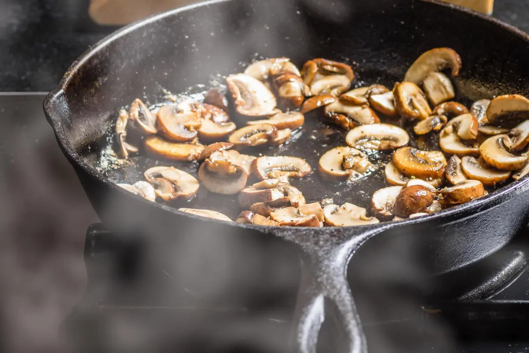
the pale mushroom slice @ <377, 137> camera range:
45 cm.
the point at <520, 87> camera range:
46 cm.
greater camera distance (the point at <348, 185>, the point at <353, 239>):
The point at <348, 185>.
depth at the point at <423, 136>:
46 cm.
